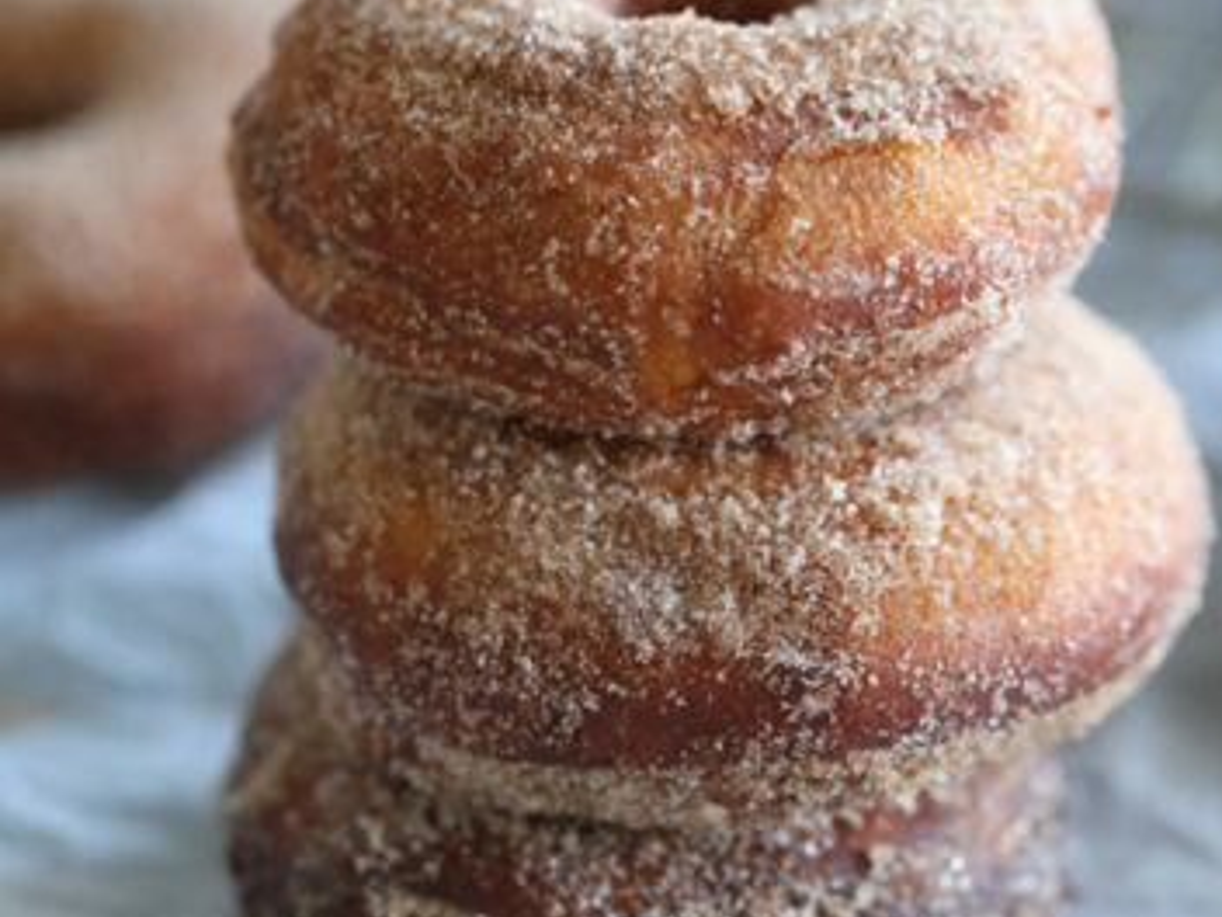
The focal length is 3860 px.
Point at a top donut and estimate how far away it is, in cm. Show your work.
Position in the image: (685, 147)
Endpoints: (234, 168), (1116, 119)
Size in the image = √((1116 - 234)² + (168 - 119)²) = 883 px
Physical size ≈ 8.3 cm
Distance from the camera = focal length · physical size / size in the image = 3860 · 8.3 / 883 = 36.3 cm
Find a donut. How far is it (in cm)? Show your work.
Position in the image: (744, 585)
Endpoints: (307, 613), (1202, 550)
Size in the image = √((1202 - 307)² + (613 - 550)²) = 897 px
Physical size ≈ 8.6 cm
Distance from the camera = focal length · physical size / size in the image = 3860 · 8.6 / 897 = 37.0 cm
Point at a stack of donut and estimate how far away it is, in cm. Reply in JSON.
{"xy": [689, 488], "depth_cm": 36.8}
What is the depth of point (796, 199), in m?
0.354
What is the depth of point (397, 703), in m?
0.376
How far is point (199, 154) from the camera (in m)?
0.500
